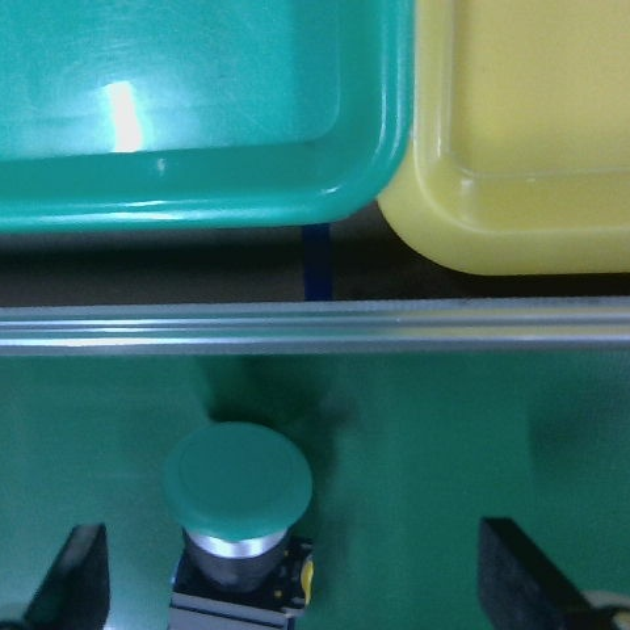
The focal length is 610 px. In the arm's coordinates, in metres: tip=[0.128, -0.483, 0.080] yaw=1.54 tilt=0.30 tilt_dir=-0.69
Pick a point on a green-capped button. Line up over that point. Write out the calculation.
Green-capped button: pixel (236, 482)
Spot straight below the gripper: (289, 534)
Offset right in the picture ~ -0.013 m
Offset up in the picture ~ 0.015 m
Picture right, in the arm's axes = (cos(yaw), sin(yaw)) = (cos(1.54), sin(1.54)) = (0.031, 1.000)
Picture up, in the arm's axes = (-sin(yaw), cos(yaw)) = (-1.000, 0.031)
Move = offset right * picture right + offset up * picture up = -0.013 * (0.031, 1.000) + 0.015 * (-1.000, 0.031) = (-0.015, -0.013) m
Goal = tip + move = (0.128, -0.483) + (-0.015, -0.013) = (0.113, -0.496) m
Distance to move = sqrt((-0.015)**2 + (-0.013)**2) = 0.01985 m
Lined up before moving (within 0.02 m)? 0.01985 < 0.02, so yes
